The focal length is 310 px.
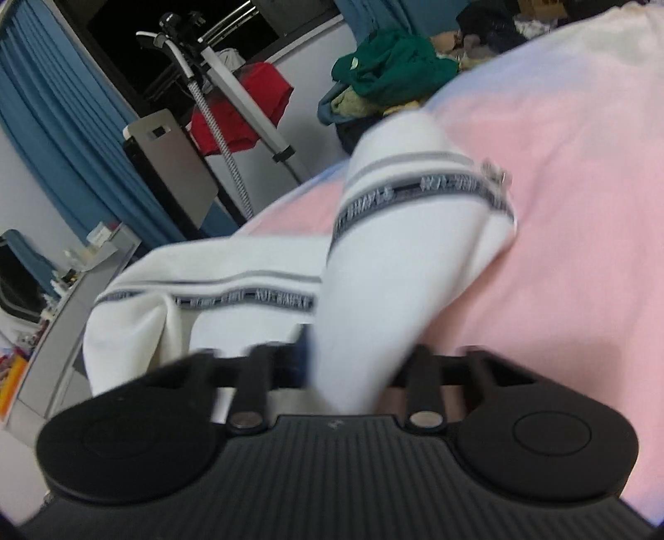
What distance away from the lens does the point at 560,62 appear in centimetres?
25.6

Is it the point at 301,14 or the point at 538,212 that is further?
the point at 301,14

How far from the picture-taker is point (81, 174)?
1304 millimetres

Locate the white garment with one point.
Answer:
(373, 266)

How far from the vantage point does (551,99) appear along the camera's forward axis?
0.227m

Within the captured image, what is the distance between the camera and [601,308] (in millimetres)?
113

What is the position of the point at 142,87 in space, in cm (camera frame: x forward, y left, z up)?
(144.1, 124.0, 109.5)

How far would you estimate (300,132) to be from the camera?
1438 millimetres

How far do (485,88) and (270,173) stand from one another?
4.132 ft

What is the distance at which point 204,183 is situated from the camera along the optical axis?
993 mm

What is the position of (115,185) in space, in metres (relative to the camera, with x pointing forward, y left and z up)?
(1.391, 1.270, 0.423)

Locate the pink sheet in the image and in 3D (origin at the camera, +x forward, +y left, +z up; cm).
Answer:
(560, 208), at (16.4, -14.5, 3.4)

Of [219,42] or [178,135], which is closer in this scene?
[178,135]

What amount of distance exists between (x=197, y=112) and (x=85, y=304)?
0.946 metres

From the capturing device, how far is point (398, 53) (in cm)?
98.8

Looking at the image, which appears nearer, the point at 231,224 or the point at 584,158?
the point at 584,158

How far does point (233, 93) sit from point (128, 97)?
110.4 cm

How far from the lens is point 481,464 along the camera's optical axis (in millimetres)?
44

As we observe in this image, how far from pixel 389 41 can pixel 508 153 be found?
1159mm
